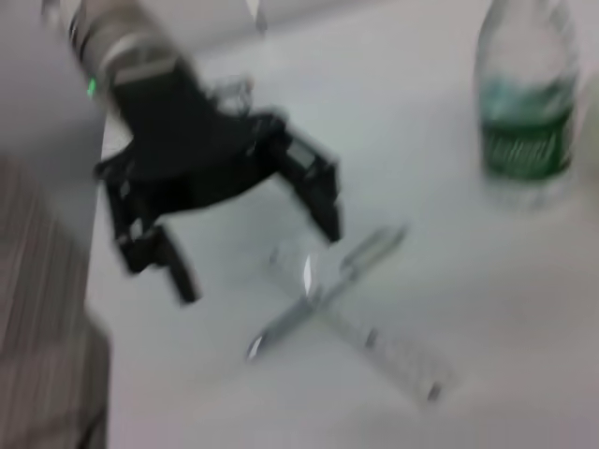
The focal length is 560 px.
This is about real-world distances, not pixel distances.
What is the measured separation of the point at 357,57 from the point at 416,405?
422 mm

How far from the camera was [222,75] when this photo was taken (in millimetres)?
676

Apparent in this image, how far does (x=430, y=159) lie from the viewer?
46.8 cm

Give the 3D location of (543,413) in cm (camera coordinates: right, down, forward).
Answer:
(12.3, 9.8, 29.8)

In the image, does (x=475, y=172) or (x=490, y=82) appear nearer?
(x=490, y=82)

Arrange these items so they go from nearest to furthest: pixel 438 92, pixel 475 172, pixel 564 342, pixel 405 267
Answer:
1. pixel 564 342
2. pixel 405 267
3. pixel 475 172
4. pixel 438 92

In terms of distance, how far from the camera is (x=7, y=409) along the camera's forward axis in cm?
129.3

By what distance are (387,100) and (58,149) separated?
49.3cm

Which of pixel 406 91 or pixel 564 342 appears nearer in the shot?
pixel 564 342

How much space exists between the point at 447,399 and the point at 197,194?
177mm

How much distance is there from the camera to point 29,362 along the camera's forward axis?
1367 millimetres

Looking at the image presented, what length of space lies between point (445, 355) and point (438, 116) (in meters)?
0.251

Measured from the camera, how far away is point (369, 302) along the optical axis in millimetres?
376

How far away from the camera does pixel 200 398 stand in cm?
35.6

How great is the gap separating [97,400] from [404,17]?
103.0 cm

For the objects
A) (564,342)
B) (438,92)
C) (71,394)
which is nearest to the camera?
(564,342)

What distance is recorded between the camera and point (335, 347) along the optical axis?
14.09 inches

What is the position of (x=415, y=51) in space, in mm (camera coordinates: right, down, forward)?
(116, -185, 607)

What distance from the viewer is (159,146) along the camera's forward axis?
11.21 inches

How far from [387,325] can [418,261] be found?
0.057 meters

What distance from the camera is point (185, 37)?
0.734 meters

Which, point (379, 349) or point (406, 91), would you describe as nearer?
point (379, 349)

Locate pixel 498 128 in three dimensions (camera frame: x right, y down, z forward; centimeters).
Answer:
(12.2, -6.2, 36.0)
